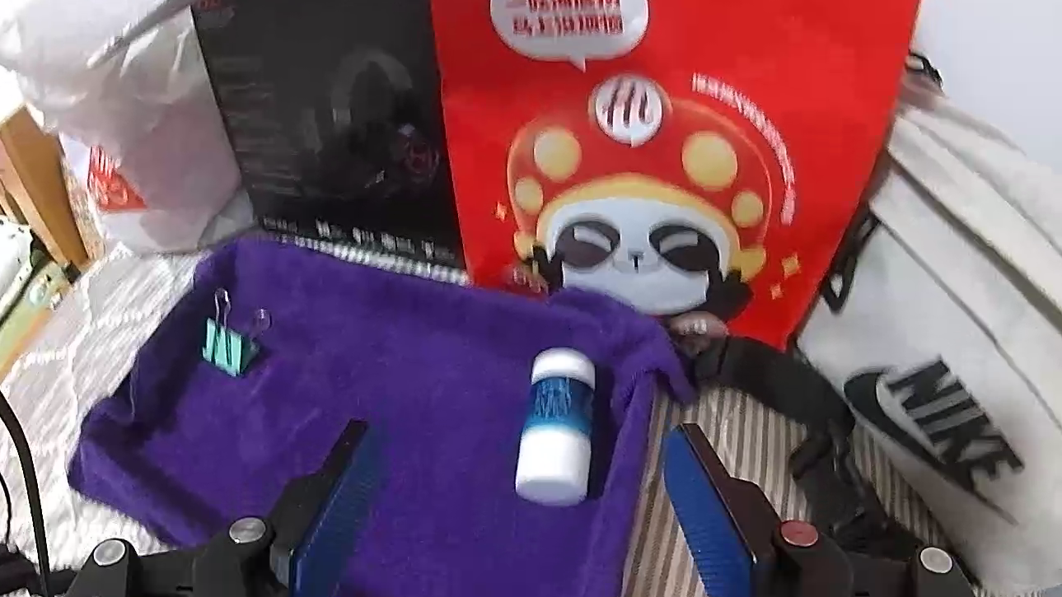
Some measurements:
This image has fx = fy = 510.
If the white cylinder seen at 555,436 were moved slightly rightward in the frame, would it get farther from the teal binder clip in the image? Yes
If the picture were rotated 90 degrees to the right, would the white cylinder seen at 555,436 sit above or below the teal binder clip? Below
